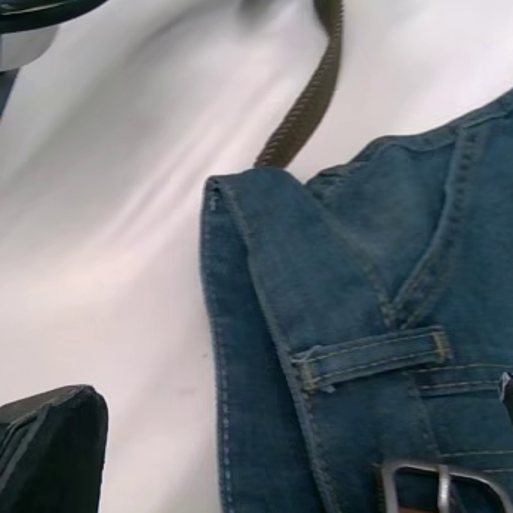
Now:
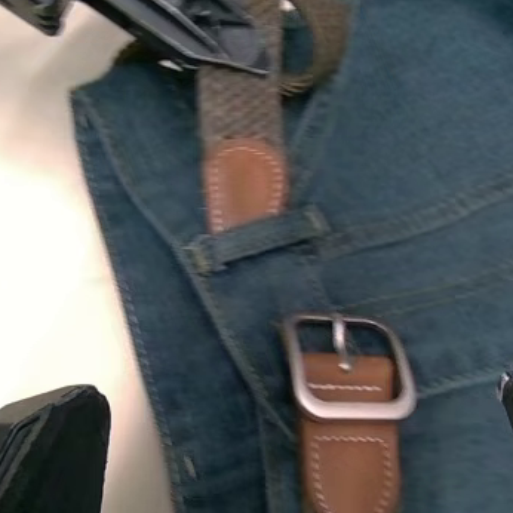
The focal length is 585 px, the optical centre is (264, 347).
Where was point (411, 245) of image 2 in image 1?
out of view
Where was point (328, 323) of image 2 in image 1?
[433, 476]
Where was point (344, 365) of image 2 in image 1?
out of view
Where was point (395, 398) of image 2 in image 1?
out of view
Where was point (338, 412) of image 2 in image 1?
out of view
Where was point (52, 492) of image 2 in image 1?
on the gripper
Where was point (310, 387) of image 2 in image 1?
out of view
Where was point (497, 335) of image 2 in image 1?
out of view
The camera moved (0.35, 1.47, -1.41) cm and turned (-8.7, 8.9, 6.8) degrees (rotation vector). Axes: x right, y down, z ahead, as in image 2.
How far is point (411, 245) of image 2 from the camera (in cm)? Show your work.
In image 1: out of view, so can't triangulate
Depth by eye ≈ 22.7 cm
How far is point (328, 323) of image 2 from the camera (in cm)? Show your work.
In image 1: (433, 476)
Lens distortion: small
With the camera's turn undone = (433, 476) rotated by (8.7, -8.9, -6.8) degrees = (344, 368)
Parallax in y = 368 - 323 = 45 px
Pixels from centre = 368 - 347 = 21 px
Depth = (focal length × move down - pixels from centre × move ahead) / parallax = (585 × 1.47 - 21 × (-1.41)) / 45 = (859.95 - (-29.61)) / 45 = 889.56 / 45 = 19.8 cm
